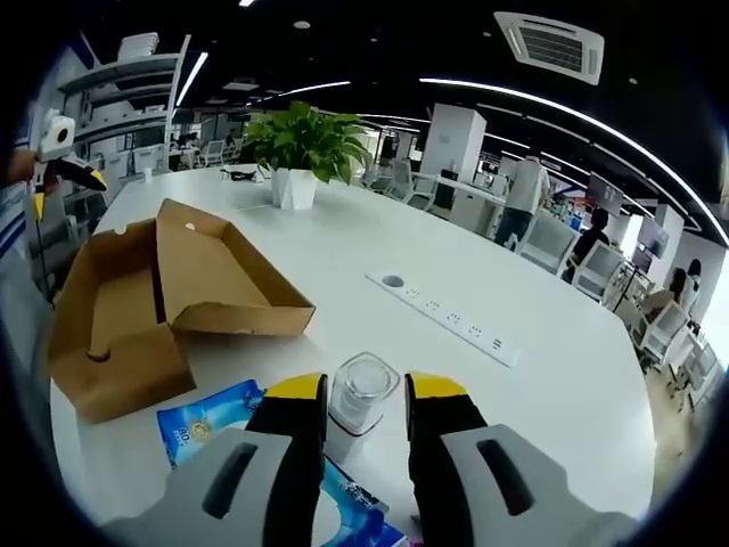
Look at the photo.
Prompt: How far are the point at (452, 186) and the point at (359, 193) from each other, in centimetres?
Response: 237 centimetres

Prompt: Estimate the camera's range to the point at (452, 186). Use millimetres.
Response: 2956 millimetres

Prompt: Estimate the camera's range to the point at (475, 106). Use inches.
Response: 165 inches

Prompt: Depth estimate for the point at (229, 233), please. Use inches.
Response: 16 inches

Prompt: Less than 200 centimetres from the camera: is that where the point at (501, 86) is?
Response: no

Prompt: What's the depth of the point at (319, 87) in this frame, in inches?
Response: 185 inches

